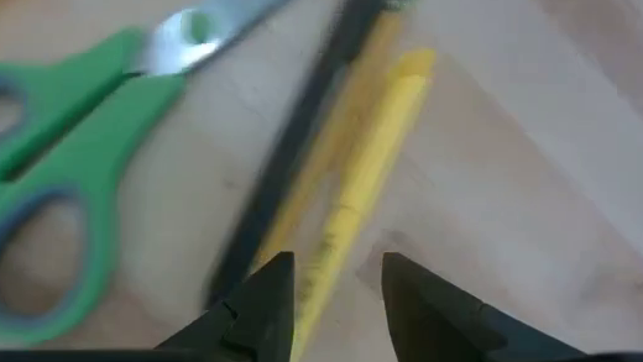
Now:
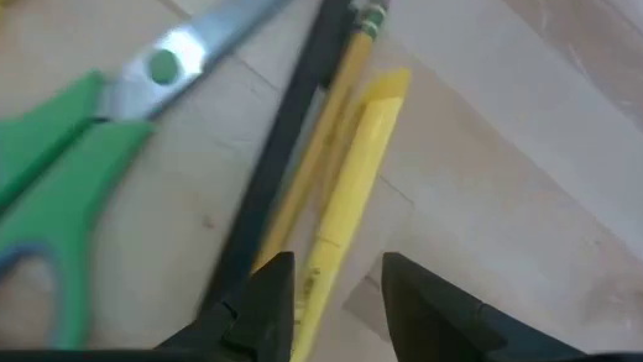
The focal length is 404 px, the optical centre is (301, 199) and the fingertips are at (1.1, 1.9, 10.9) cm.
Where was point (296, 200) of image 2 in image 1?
[316, 167]
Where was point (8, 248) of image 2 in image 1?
[37, 193]
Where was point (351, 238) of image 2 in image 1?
[368, 208]
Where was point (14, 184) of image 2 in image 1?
[48, 129]
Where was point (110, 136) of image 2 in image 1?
[143, 90]
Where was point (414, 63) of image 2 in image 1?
[437, 48]
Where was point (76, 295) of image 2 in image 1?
[102, 241]
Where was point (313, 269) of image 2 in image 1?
[328, 234]
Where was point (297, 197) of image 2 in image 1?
[318, 163]
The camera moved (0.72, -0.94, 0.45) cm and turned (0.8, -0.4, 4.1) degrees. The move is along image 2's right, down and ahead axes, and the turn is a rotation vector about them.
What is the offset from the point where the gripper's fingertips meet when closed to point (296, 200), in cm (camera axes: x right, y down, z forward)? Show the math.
Same point in image 1: (316, 167)
Lens distortion: small
With the camera's turn undone = (316, 167) rotated by (-0.8, 0.4, -4.1) degrees = (317, 172)
Parallax in y = 172 - 200 = -28 px
Pixels from centre = 172 - 199 = -27 px
Depth = (focal length * move down - pixels from centre * move ahead) / parallax = (404 * (-0.94) - (-27) * 0.45) / (-28) = (-379.76 - (-12.15)) / (-28) = -367.61 / (-28) = 13.1 cm
Right of the camera = (x - centre x) * depth / focal length = (296 - 301) * 13.1 / 404 = -0.2 cm
Down from the camera = (y - centre y) * depth / focal length = (200 - 199) * 13.1 / 404 = 0.0 cm
From the fingertips = (right, down, depth) - fingertips = (-0.2, 0.0, 13.1) - (1.1, 1.9, 10.9) = (-1.3, -1.9, 2.2) cm
Between the fingers? no
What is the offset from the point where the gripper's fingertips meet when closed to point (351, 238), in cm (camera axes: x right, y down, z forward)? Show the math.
Same point in image 1: (368, 208)
Lens distortion: small
With the camera's turn undone = (368, 208) rotated by (-0.8, 0.4, -4.1) degrees = (372, 209)
Parallax in y = 209 - 238 = -29 px
Pixels from centre = 209 - 199 = 10 px
Depth = (focal length * move down - pixels from centre * move ahead) / parallax = (404 * (-0.94) - 10 * 0.45) / (-29) = (-379.76 - 4.5) / (-29) = -384.26 / (-29) = 13.3 cm
Right of the camera = (x - centre x) * depth / focal length = (351 - 301) * 13.3 / 404 = 1.6 cm
Down from the camera = (y - centre y) * depth / focal length = (238 - 199) * 13.3 / 404 = 1.3 cm
From the fingertips = (right, down, depth) - fingertips = (1.6, 1.3, 13.3) - (1.1, 1.9, 10.9) = (0.5, -0.6, 2.4) cm
Between the fingers? no
